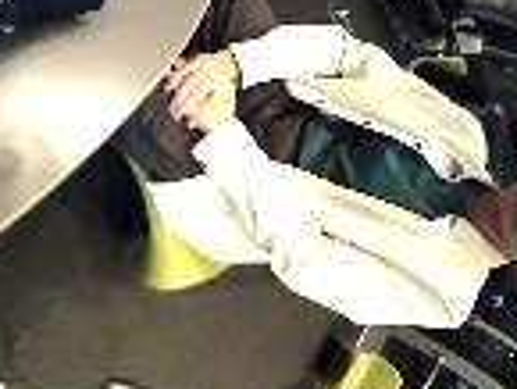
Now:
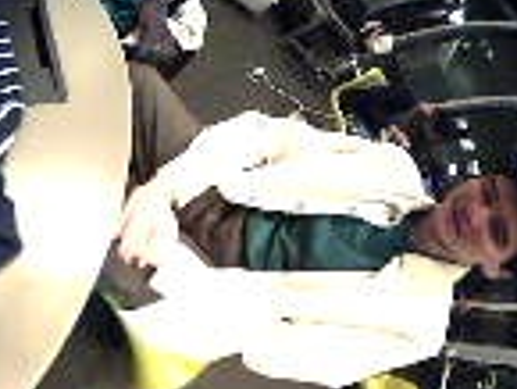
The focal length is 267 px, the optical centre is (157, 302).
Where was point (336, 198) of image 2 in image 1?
[405, 130]
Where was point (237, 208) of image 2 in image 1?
[299, 109]
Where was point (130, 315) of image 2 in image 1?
[159, 191]
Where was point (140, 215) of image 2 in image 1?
[200, 78]
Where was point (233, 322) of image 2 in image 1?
[273, 215]
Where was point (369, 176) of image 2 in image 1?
[440, 125]
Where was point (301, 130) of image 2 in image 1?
[380, 58]
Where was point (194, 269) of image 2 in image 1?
[244, 148]
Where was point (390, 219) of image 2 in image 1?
[451, 176]
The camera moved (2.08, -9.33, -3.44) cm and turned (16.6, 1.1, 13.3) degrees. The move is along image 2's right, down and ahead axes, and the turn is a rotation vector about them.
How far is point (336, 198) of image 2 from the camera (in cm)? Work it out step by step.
Match in image 1: (405, 130)
Lens distortion: too large to triangulate
Depth by eye: about 44.7 cm
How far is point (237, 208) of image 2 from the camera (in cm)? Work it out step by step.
Match in image 1: (299, 109)
Lens distortion: too large to triangulate
Depth by eye: about 57.8 cm
